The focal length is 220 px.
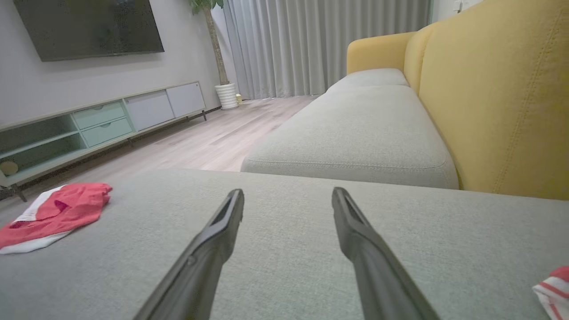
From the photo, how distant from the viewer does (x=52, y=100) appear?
170.4 cm

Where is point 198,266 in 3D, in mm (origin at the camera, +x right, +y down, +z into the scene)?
(-26, 27, 67)

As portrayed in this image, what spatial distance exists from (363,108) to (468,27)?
1.148ft

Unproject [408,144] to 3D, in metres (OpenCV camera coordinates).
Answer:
(0.298, -0.082, 0.526)

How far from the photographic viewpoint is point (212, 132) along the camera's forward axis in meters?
2.306

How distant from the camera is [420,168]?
0.469m

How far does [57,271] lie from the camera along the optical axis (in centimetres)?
27.0

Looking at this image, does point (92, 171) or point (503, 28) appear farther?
point (92, 171)

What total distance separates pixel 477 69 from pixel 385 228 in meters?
0.462

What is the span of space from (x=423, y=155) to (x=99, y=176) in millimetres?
2074

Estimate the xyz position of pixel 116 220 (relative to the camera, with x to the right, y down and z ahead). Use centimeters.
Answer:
(-27.9, 7.0, 35.5)

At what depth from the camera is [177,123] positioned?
118.34 inches

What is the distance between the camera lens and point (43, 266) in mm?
284

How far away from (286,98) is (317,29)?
109.1 centimetres

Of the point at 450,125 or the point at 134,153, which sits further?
the point at 134,153

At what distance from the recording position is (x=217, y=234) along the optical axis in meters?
0.079

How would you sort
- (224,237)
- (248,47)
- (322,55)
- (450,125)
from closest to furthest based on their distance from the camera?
(224,237) < (450,125) < (322,55) < (248,47)

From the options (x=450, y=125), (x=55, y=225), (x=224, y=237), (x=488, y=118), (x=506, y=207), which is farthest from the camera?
(x=450, y=125)

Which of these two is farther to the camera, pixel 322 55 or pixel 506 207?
pixel 322 55

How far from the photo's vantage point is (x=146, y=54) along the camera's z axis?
2426mm

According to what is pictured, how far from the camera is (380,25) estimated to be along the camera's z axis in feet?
9.525

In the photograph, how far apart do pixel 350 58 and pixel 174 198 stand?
8.836 feet

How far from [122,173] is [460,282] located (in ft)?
6.557
